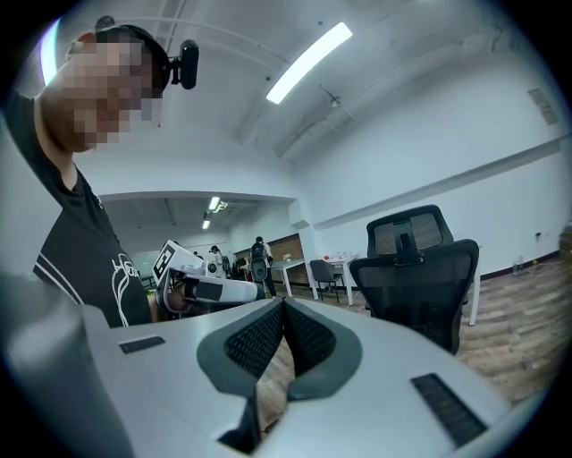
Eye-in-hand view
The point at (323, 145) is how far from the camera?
231.3 cm

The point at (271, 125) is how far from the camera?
207.7 cm

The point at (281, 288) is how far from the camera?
332.5 cm

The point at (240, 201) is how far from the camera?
401.8 cm

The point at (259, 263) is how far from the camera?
255.2 cm

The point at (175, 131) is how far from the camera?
145.6 cm

